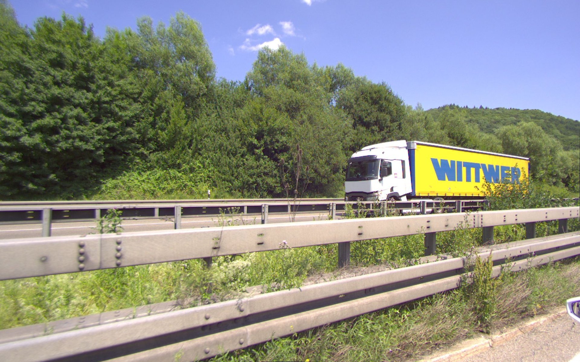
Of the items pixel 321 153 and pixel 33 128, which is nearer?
pixel 33 128

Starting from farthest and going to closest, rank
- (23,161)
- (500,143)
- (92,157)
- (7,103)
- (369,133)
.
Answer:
1. (500,143)
2. (369,133)
3. (92,157)
4. (23,161)
5. (7,103)

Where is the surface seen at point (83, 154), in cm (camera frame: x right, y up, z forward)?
(-1321, 176, 1886)

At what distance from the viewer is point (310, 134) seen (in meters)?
25.8

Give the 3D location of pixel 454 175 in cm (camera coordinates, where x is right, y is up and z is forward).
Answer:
(985, 46, 1804)

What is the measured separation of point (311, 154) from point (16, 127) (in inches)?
797

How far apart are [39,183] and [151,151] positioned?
682cm

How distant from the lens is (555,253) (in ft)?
14.6

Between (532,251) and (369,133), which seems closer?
(532,251)

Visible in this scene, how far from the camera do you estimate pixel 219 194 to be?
2239cm

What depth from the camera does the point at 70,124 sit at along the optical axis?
17.6 metres

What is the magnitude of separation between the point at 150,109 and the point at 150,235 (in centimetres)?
1756

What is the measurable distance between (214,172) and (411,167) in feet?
50.0

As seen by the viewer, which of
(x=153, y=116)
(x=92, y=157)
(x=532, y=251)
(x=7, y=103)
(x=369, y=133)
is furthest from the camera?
(x=369, y=133)

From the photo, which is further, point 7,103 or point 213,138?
point 213,138

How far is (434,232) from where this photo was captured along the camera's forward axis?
3960 millimetres

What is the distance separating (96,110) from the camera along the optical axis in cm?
1926

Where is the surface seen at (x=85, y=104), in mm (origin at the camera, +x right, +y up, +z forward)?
(-14049, 5129, 20264)

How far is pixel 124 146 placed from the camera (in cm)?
2207

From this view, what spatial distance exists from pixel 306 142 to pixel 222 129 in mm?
7676

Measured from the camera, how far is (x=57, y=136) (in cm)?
1738

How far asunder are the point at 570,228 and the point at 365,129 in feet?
90.5

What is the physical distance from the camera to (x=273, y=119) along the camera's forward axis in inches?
1017
